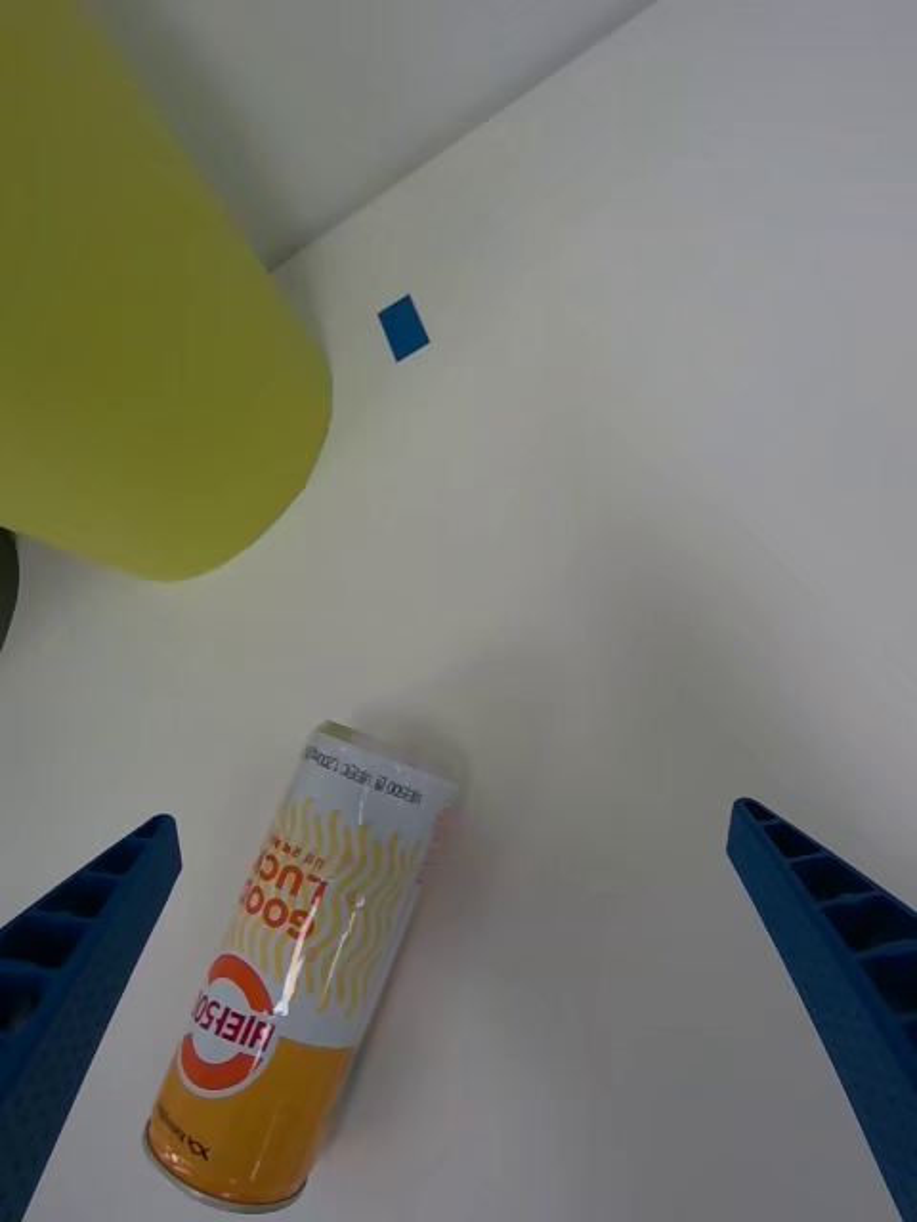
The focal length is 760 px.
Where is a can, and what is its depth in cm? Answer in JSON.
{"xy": [304, 974], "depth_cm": 21.6}
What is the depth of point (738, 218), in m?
0.309
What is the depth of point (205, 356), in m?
0.278
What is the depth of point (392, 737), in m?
0.284
